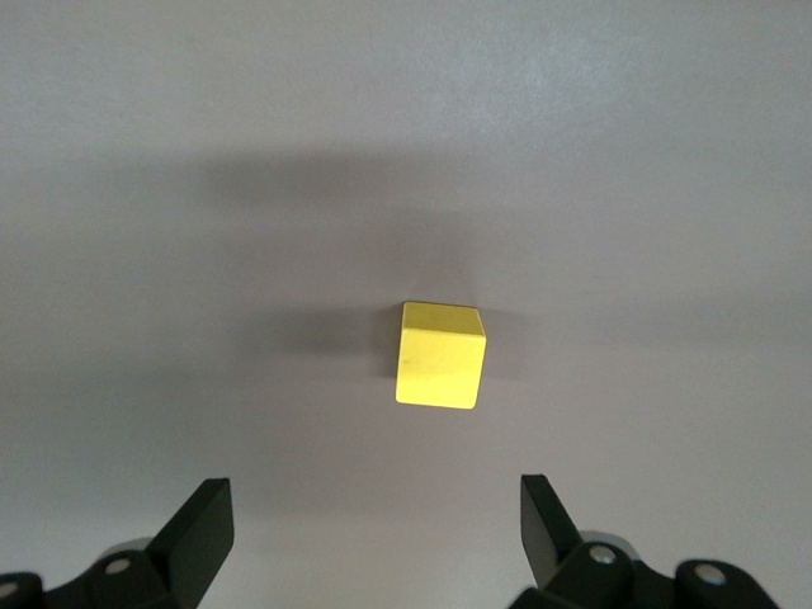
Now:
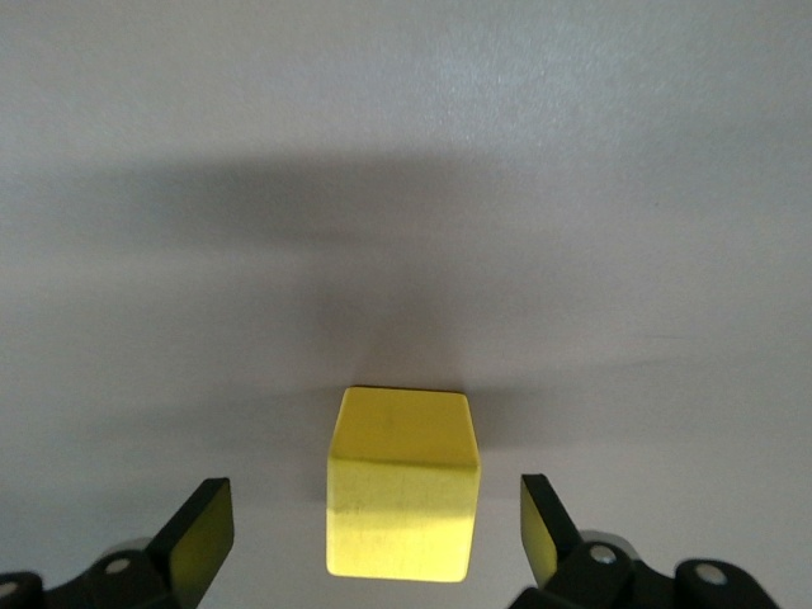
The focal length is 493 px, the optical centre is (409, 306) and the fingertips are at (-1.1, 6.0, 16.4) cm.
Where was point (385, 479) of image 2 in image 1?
[434, 343]
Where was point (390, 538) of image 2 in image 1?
[433, 379]
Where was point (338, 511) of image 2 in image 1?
[405, 362]
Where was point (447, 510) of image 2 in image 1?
[466, 364]
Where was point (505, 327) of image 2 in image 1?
[503, 269]
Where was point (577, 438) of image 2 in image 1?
[546, 341]
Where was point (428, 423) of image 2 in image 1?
[456, 319]
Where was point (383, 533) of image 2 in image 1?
[430, 376]
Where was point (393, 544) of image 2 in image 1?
[435, 383]
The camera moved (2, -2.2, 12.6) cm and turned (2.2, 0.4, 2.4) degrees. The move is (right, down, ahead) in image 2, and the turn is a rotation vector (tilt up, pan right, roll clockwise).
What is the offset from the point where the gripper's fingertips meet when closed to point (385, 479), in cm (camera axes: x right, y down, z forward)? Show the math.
Match in image 1: (434, 343)
Lens distortion: small
Without the rotation = (434, 343) rotated by (-2.2, -0.4, -2.4) degrees = (433, 361)
Disparity in y = 361 - 479 = -118 px
Pixels from centre = 361 - 306 = 55 px
Depth = (focal length * move down - pixels from centre * move ahead) / disparity = (493 * (-2.2) - 55 * 12.6) / (-118) = (-1084.6 - 693) / (-118) = -1777.6 / (-118) = 15.1 cm
Right of the camera = (x - centre x) * depth / focal length = (385 - 409) * 15.1 / 493 = -0.7 cm
Down from the camera = (y - centre y) * depth / focal length = (479 - 306) * 15.1 / 493 = 5.3 cm
Offset = (right, down, depth) - fingertips = (-0.7, 5.3, 15.1) - (-1.1, 6.0, 16.4) = (0.4, -0.7, -1.3) cm
Between the fingers? yes
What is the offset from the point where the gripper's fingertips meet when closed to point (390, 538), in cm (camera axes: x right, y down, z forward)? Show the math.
Match in image 1: (433, 379)
Lens distortion: small
Without the rotation = (433, 379) rotated by (-2.2, -0.4, -2.4) degrees = (433, 397)
Disparity in y = 397 - 538 = -141 px
Pixels from centre = 397 - 306 = 91 px
Depth = (focal length * move down - pixels from centre * move ahead) / disparity = (493 * (-2.2) - 91 * 12.6) / (-141) = (-1084.6 - 1146.6) / (-141) = -2231.2 / (-141) = 15.8 cm
Right of the camera = (x - centre x) * depth / focal length = (390 - 409) * 15.8 / 493 = -0.6 cm
Down from the camera = (y - centre y) * depth / focal length = (538 - 306) * 15.8 / 493 = 7.4 cm
Offset = (right, down, depth) - fingertips = (-0.6, 7.4, 15.8) - (-1.1, 6.0, 16.4) = (0.5, 1.4, -0.6) cm
Between the fingers? maybe
